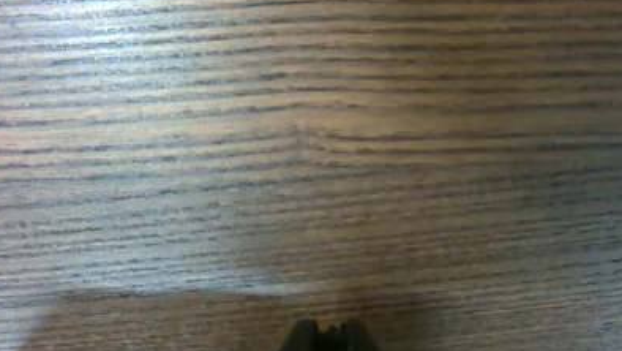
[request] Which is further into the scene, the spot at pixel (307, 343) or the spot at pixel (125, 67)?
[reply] the spot at pixel (125, 67)
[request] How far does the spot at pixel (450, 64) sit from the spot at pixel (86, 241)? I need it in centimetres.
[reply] 8.5 cm
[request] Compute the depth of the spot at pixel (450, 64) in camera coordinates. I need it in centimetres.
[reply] 10.0 cm
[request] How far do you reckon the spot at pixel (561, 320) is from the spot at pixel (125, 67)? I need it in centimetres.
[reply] 10.8 cm
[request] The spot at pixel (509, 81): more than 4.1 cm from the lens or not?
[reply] yes
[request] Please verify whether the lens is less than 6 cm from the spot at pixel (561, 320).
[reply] no
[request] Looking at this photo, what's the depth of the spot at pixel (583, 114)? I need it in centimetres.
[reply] 10.1 cm
